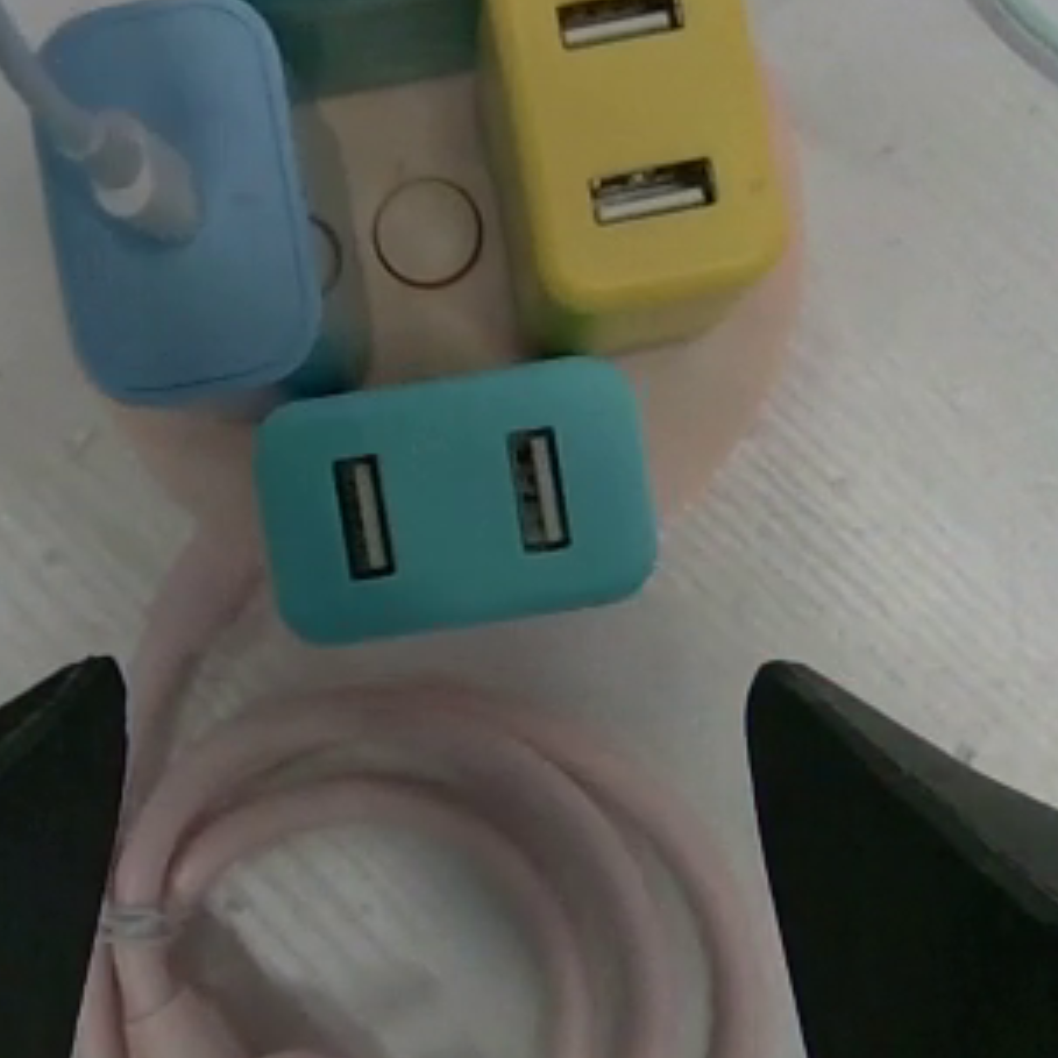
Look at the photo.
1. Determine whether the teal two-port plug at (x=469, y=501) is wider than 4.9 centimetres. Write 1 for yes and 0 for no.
0
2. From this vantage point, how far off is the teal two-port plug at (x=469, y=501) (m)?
Estimated at 0.140 metres.
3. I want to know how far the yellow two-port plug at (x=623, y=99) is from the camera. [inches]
Looks like 5.4 inches.
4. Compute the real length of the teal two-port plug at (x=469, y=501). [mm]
around 40 millimetres
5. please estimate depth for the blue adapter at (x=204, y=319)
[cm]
About 14.3 centimetres.
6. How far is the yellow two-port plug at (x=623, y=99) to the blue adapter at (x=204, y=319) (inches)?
Somewhere around 1.9 inches.
